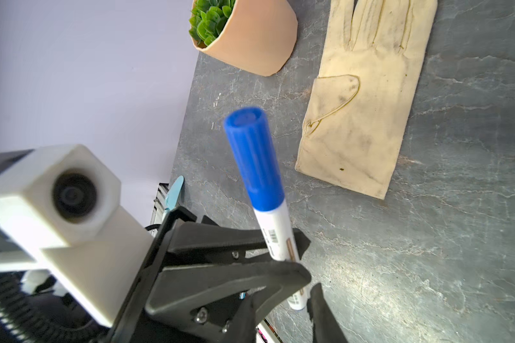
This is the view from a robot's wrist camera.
Would the hand remain short of the plant pot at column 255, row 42 following a 47 cm forward move along its axis? (yes/no)
no

how far do I still have to push forward to be even with the glove
Give it in centimeters. Reply in plain English.
Along where the gripper points, the separation between its tips and the glove is 22.5 cm.

Sideways move to line up with the blue cap, please. Give it in centimeters. Reply in plain English.
For the fingers to line up with the blue cap, the hand should shift 0.6 cm to the left.

How far to the side of the end effector does the glove lie? Give it in centimeters. Reply in plain English.
With respect to the gripper tips, the lateral displacement of the glove is 10.3 cm to the right.

how much do we translate the arm in the plane normal to the approach direction to target the plant pot
Give it in centimeters. Reply in plain English.
In the wrist camera view, aligning the jaws with the plant pot takes a move of 3.5 cm to the left and 11.9 cm up.

how far in front of the tool tip is the blue cap, along the approach
Give it in centimeters. Reply in plain English.
The blue cap lies ahead of the gripper tips, along the gripper axis, by 1.0 cm.

